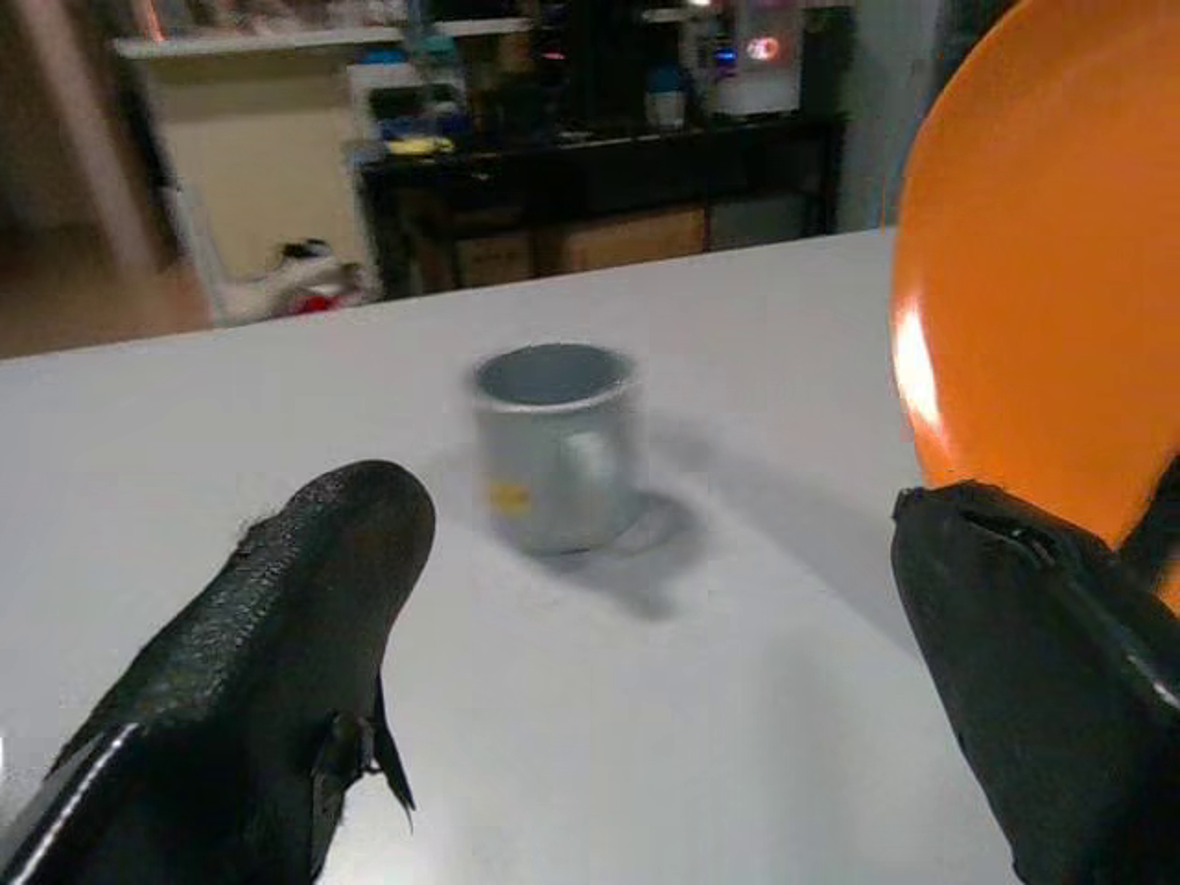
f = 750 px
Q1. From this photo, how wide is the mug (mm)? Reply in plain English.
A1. For the mug, the width is 70 mm.

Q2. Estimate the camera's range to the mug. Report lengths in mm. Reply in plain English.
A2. The z-distance from the camera to the mug is 320 mm.

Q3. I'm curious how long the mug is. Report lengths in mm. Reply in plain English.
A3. Measured along its longest side, the mug is about 107 mm.

